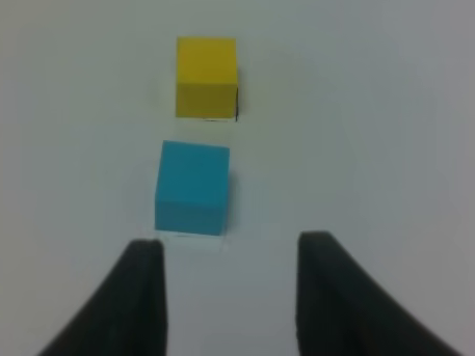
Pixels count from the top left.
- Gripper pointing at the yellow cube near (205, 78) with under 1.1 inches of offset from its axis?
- No.
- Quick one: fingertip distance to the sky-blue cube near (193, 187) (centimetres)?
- 24.6 centimetres.
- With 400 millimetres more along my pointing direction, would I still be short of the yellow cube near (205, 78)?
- No.
